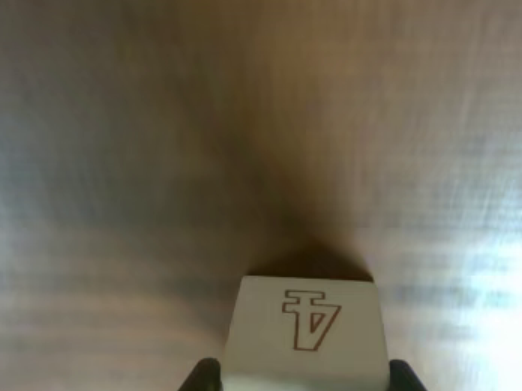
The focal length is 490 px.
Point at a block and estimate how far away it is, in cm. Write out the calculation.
Location: (308, 360)
Edges: (222, 378), (387, 378)
Span in pixels = 387 - 222 = 165 px
Real span ~ 2.8 cm
Distance from the camera = focal length * real span / span in pixels = 490 * 2.8 / 165 = 8.3 cm
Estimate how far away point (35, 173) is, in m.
0.101
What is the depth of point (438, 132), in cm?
9.3
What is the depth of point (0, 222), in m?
0.107
